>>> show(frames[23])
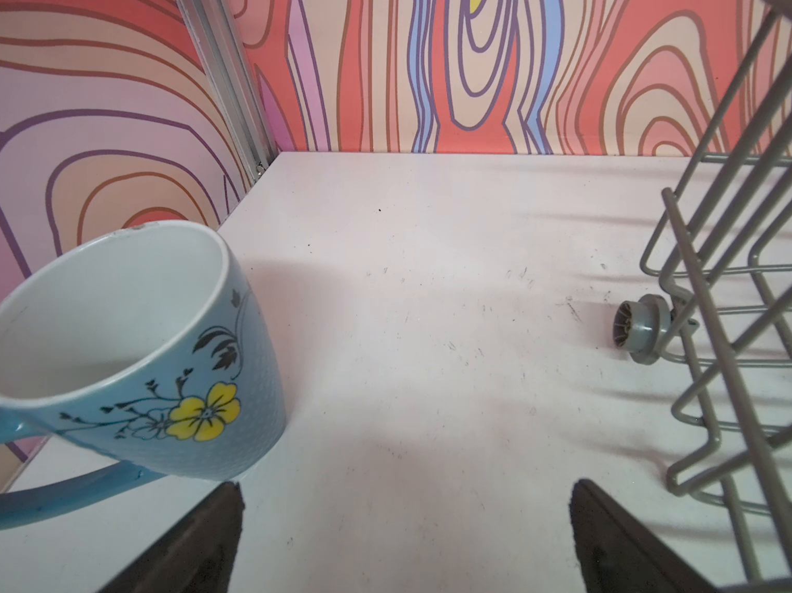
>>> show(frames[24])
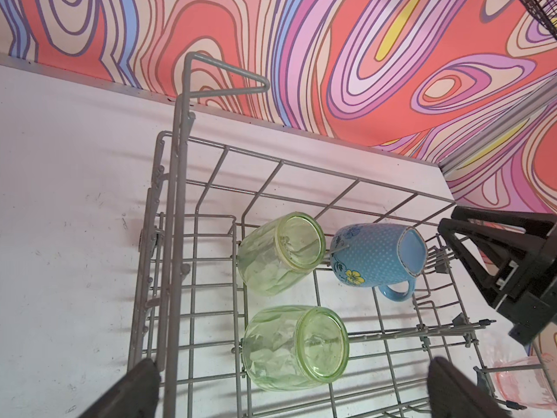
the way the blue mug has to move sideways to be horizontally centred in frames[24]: left.
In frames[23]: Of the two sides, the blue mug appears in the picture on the left.
